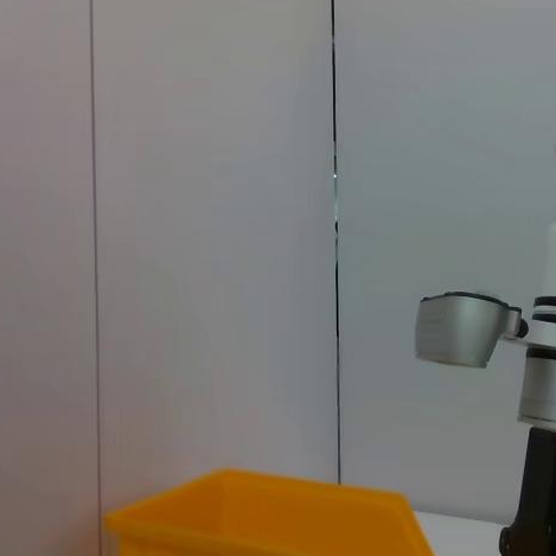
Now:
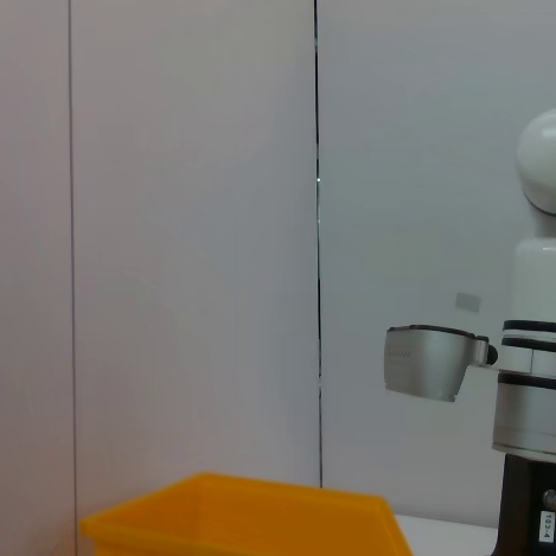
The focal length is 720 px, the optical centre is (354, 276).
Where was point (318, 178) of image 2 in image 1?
[335, 175]
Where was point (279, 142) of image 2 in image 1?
[296, 142]
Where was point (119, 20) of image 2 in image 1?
[139, 23]
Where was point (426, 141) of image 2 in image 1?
[443, 139]
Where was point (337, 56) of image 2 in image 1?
[354, 55]
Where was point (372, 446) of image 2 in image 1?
[390, 443]
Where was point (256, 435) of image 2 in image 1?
[275, 432]
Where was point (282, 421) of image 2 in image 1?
[301, 418]
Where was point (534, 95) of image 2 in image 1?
[551, 92]
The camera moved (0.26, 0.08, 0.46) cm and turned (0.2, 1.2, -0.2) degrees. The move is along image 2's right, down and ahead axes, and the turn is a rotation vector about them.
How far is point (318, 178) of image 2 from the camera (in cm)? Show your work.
In image 1: (335, 175)
Lens distortion: small
With the camera's turn undone = (335, 175) rotated by (-0.2, -1.2, 0.2) degrees = (320, 177)
Shift in x = 320 − 318 = 2 px, too small to triangulate
Depth by eye ≈ 94.6 cm
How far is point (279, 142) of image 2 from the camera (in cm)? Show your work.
In image 1: (296, 142)
Lens distortion: small
With the camera's turn undone = (296, 142) rotated by (-0.2, -1.2, 0.2) degrees = (281, 144)
Shift in x = 281 − 279 = 2 px, too small to triangulate
Depth by eye ≈ 86.0 cm
